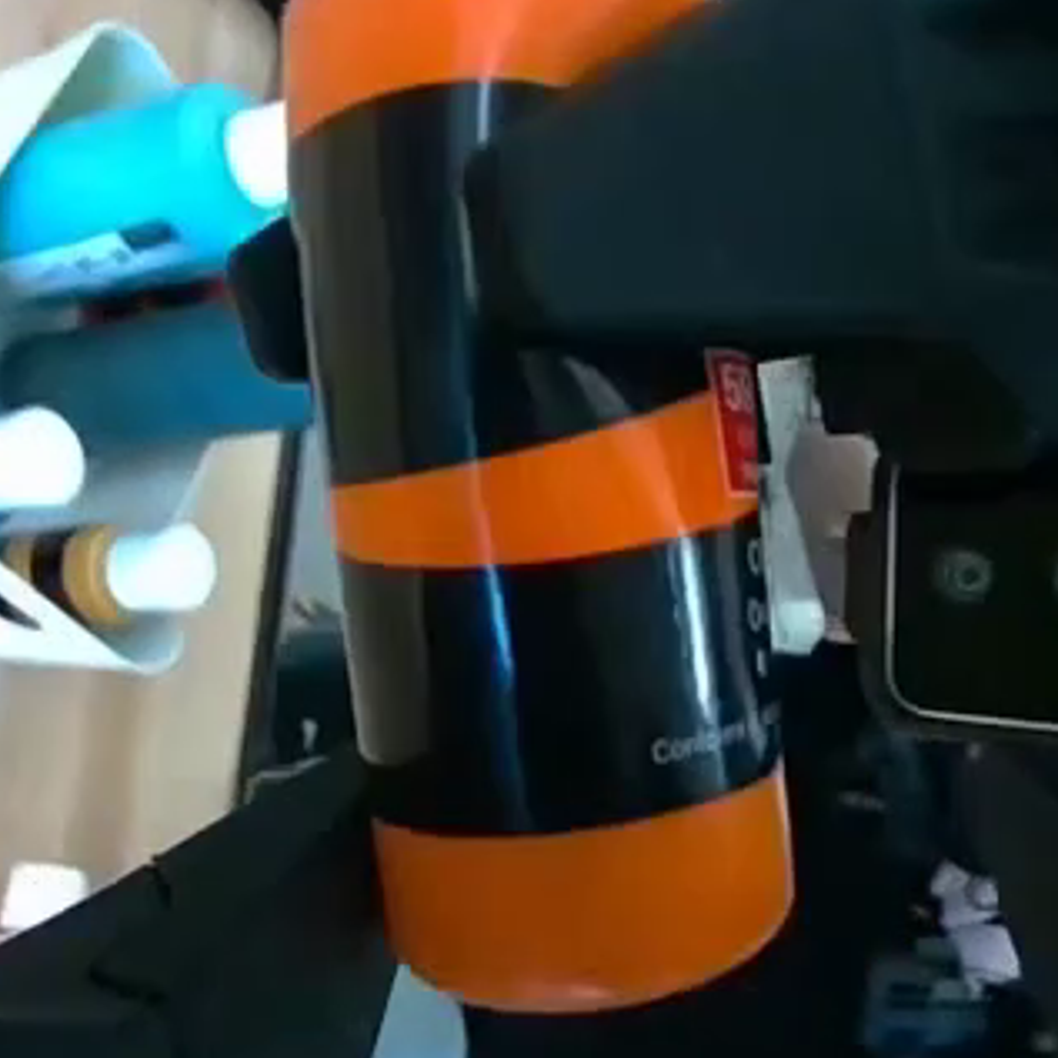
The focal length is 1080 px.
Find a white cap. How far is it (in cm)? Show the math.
Pixel: (15, 462)
Endpoints: (10, 411), (23, 510)
Size in the image = √((23 - 10)² + (510 - 411)²) = 100 px
True size ≈ 2.7 cm
Distance from the camera = focal length × true size / size in the image = 1080 × 2.7 / 100 = 29.2 cm
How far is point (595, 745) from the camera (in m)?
0.079
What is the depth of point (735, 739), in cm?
8.3
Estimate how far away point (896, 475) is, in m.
0.171
